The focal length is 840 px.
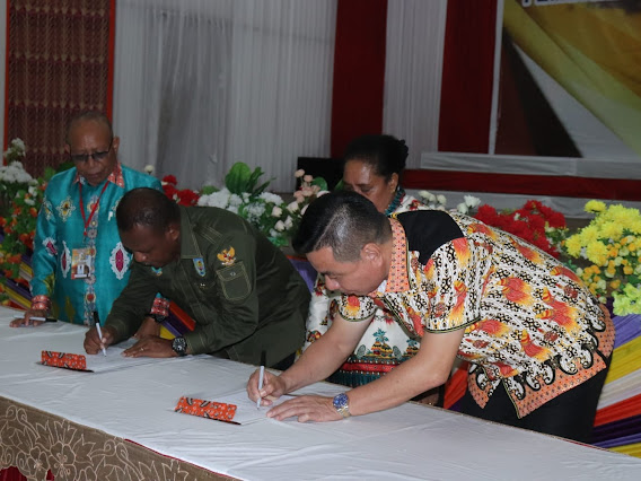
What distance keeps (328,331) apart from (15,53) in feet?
23.5

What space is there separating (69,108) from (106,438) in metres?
7.44

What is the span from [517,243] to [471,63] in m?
10.0

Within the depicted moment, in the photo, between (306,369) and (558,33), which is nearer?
(306,369)

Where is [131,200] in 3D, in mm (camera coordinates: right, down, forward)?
(-504, -107, 2250)

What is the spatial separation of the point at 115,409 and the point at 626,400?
1633mm

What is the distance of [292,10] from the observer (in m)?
11.1

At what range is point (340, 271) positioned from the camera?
1.63 metres

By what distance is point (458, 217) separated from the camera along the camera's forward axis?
1852 millimetres

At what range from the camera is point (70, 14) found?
8415 millimetres

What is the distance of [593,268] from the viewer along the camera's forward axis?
2.83 meters

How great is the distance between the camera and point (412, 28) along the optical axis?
39.0 feet

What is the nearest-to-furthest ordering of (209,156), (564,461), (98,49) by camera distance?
1. (564,461)
2. (98,49)
3. (209,156)

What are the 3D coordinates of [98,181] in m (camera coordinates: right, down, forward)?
(-0.77, -0.20, 2.91)

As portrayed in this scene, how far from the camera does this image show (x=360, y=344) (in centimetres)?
258

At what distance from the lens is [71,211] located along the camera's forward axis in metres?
2.95

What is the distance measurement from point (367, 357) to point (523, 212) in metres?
1.11

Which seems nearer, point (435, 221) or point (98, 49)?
point (435, 221)

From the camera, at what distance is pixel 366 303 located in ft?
6.18

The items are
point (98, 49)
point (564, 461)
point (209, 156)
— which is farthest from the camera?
point (209, 156)

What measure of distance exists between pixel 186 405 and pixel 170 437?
0.19 m

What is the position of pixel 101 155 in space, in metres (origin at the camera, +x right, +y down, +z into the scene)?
(-0.75, -0.29, 2.88)

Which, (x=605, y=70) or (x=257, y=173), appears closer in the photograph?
(x=257, y=173)
